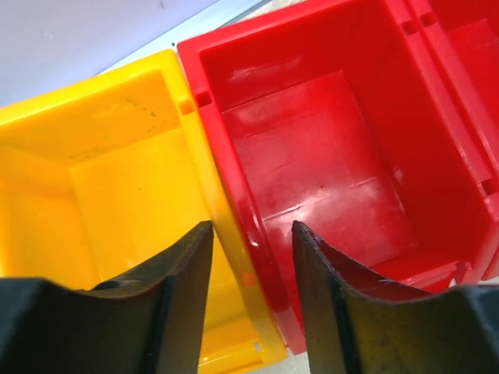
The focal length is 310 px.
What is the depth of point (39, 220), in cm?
17.5
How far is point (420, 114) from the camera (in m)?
0.166
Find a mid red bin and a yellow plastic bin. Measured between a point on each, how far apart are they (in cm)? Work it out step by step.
Mid red bin: pixel (338, 132), depth ≈ 22.9 cm
Yellow plastic bin: pixel (110, 175), depth ≈ 22.6 cm
Offset in the image plane ≈ 17.3 cm
Depth offset = 22.9 - 22.6 = 0.3 cm
Total distance = √(offset in the image plane² + depth offset²) = √(17.3² + 0.3²) = 17.3 cm
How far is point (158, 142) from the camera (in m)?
0.229
